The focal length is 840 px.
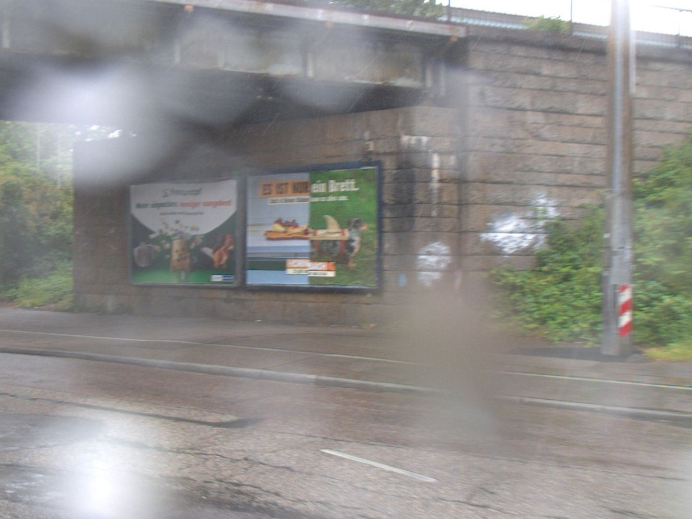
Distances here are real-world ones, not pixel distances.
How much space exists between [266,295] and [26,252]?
15.0 m

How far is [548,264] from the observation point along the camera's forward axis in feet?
61.1

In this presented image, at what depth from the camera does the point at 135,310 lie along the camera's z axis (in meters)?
22.6

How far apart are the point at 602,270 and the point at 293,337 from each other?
646 cm

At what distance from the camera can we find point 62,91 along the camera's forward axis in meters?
19.3

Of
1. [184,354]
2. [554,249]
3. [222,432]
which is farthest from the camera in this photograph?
[554,249]

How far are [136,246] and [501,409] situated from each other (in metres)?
14.6

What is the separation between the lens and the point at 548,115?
19.3 metres

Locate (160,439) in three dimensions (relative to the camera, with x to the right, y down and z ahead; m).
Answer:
(-1.69, 1.57, 7.63)

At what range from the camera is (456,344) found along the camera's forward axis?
15939mm

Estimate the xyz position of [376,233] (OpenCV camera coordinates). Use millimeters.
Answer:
(667, -548, 18736)

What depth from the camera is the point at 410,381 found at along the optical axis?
39.3 ft

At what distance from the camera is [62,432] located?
8.03 m

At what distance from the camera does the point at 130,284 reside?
22.7 m

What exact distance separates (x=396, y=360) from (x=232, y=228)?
821 centimetres

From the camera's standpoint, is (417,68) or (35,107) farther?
(35,107)

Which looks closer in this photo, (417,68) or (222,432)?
(222,432)

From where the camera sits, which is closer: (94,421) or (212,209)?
(94,421)

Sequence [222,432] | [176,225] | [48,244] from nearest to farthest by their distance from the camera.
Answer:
1. [222,432]
2. [176,225]
3. [48,244]

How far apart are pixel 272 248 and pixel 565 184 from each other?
6897 millimetres

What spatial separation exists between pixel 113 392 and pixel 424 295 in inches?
360

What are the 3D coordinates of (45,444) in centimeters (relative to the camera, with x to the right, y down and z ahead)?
(-270, 158, 744)

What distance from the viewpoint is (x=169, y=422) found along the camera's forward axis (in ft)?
28.1
